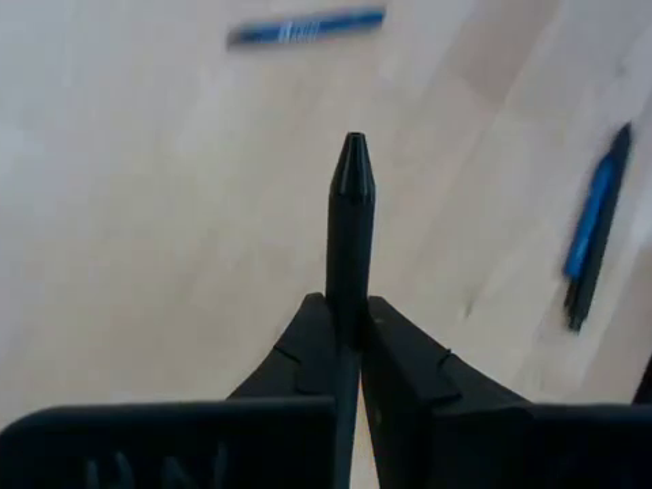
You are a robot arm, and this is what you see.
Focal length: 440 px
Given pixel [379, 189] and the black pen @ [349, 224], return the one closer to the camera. the black pen @ [349, 224]
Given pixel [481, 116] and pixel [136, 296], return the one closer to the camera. pixel [136, 296]
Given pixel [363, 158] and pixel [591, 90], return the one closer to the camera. pixel [363, 158]
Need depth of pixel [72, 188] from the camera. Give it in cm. 19.6 centimeters
